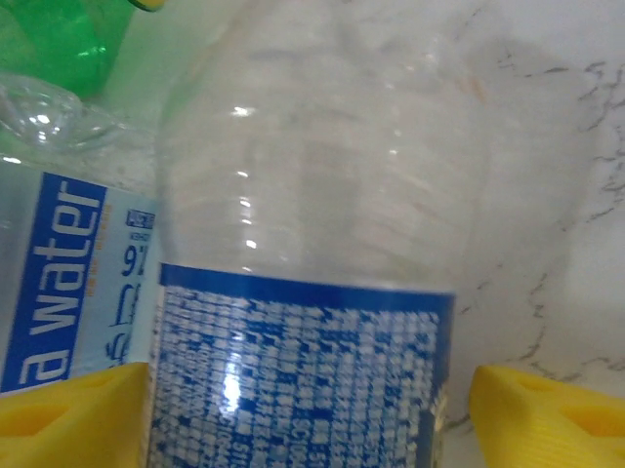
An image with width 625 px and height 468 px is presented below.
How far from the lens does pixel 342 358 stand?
64 millimetres

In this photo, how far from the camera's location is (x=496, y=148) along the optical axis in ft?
0.325

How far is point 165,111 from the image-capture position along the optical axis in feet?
0.455

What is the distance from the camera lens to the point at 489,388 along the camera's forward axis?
0.086 m

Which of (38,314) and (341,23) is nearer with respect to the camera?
(38,314)

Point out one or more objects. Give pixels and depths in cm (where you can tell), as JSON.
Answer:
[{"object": "blue printed label", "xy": [304, 381], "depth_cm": 6.1}, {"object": "blue-labelled water bottle", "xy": [59, 283]}]

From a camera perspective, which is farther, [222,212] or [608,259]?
[222,212]

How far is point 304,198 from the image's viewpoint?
0.113 meters

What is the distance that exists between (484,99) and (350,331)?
7.5 cm

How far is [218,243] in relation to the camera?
0.382 feet

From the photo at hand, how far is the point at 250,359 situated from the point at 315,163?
0.070m

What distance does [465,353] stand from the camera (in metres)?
0.096

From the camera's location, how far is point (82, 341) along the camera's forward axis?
0.331ft

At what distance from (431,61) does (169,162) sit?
0.091 meters

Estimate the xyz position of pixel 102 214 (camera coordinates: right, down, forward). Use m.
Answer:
(-0.056, -0.006, 0.101)

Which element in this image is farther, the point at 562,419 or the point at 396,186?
the point at 396,186

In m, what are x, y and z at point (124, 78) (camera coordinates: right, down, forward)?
(-0.073, -0.061, 0.147)

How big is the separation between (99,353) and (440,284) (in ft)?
0.314
